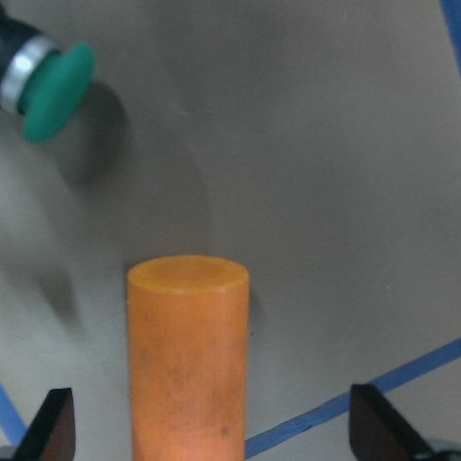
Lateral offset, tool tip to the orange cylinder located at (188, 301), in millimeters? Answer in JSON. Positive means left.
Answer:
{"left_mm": 7}
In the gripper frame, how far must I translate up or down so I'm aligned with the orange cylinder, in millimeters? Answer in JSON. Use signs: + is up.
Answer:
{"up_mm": 36}
